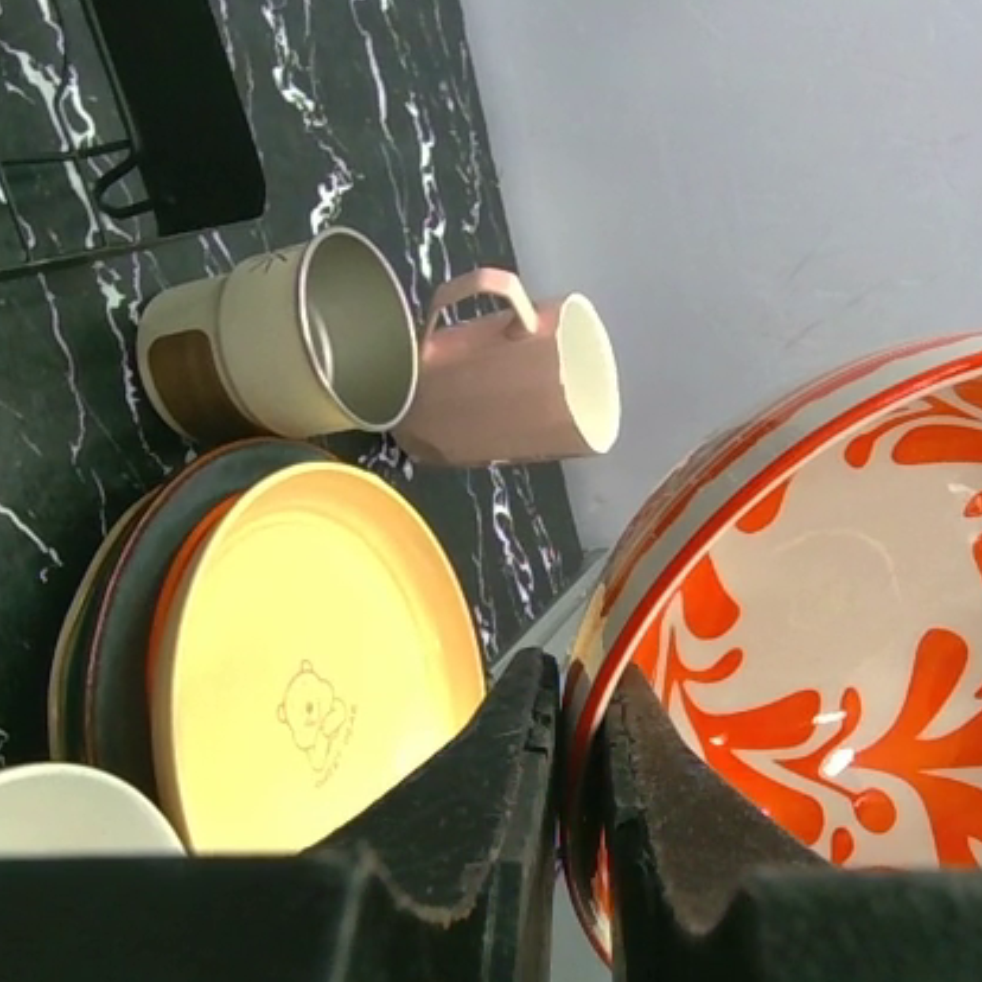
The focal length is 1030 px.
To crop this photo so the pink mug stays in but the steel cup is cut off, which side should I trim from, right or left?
Left.
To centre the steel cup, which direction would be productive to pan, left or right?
Left.
